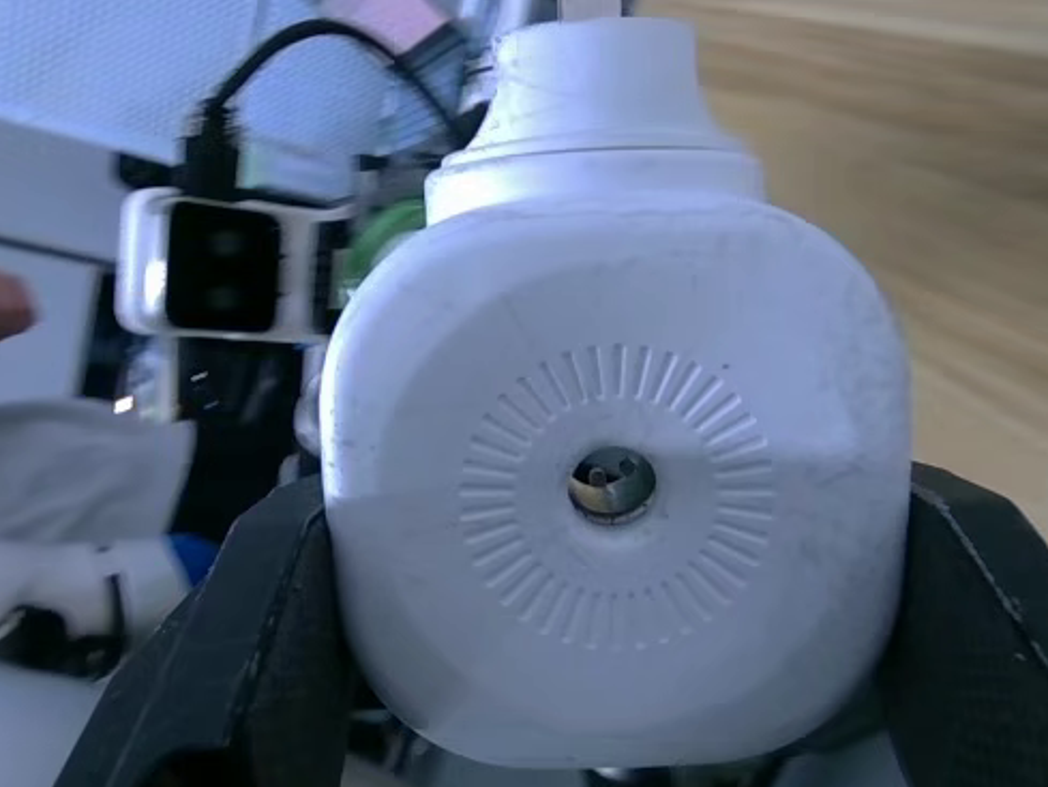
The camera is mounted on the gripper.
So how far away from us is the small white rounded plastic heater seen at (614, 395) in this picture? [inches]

3.0 inches.

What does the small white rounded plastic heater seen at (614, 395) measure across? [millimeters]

55 millimeters.

